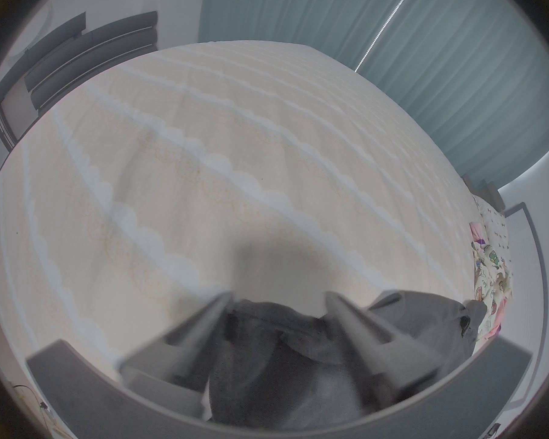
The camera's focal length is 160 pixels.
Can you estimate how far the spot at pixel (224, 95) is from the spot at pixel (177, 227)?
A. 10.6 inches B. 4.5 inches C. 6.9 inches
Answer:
C. 6.9 inches
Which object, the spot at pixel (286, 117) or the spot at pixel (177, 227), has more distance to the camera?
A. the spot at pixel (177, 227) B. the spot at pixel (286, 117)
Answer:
B. the spot at pixel (286, 117)
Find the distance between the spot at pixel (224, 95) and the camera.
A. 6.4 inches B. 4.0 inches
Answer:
A. 6.4 inches
